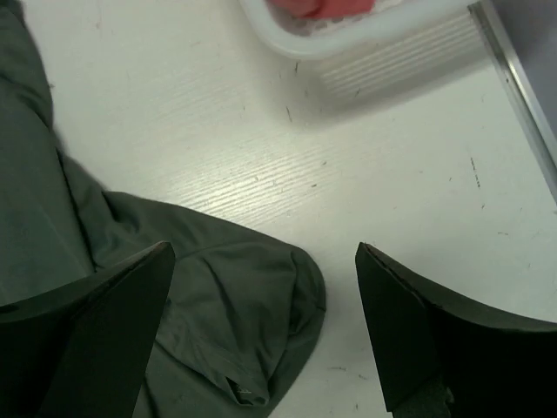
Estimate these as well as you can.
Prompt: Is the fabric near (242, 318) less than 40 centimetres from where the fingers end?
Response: yes

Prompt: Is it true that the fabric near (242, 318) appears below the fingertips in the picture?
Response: yes

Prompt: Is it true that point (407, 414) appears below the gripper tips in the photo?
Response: yes

